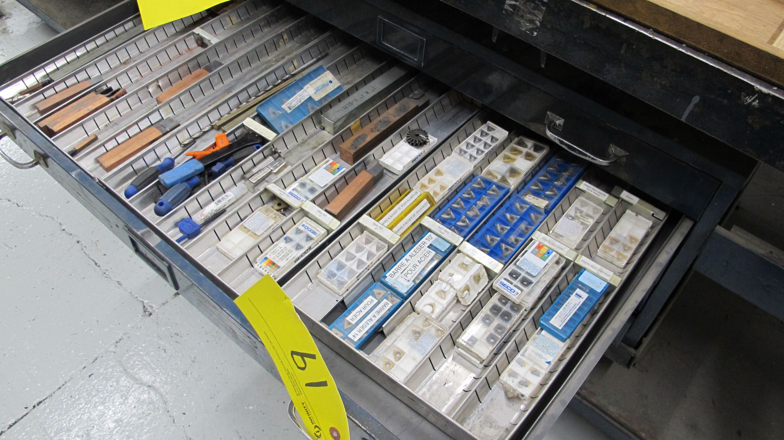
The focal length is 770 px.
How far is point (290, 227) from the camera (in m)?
1.013
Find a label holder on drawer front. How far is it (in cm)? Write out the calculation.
Pixel: (151, 257)
Edges: (124, 227), (179, 288)
Size in the image = √((179 - 124)² + (288 - 227)²) = 82 px
Actual size ≈ 10.4 cm
Depth = focal length · actual size / size in the image = 770 · 10.4 / 82 = 97.7 cm
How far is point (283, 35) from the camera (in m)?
1.252
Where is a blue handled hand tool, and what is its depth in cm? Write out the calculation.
Pixel: (148, 176)
Edges: (124, 194), (173, 158)
Size in the image = √((173 - 124)² + (194 - 158)²) = 61 px
Actual size ≈ 8.2 cm
Depth = focal length · actual size / size in the image = 770 · 8.2 / 61 = 103.5 cm
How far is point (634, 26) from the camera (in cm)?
77.8
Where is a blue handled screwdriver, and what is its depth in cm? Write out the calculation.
Pixel: (176, 196)
Edges: (155, 212), (200, 177)
Size in the image = √((200 - 155)² + (212 - 177)²) = 57 px
Actual size ≈ 7.6 cm
Depth = focal length · actual size / size in the image = 770 · 7.6 / 57 = 102.7 cm
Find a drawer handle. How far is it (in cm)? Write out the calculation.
Pixel: (576, 150)
Edges: (545, 125), (614, 161)
Size in the image = √((614 - 545)² + (161 - 125)²) = 78 px
Actual size ≈ 10.0 cm
Depth = focal length · actual size / size in the image = 770 · 10.0 / 78 = 98.7 cm
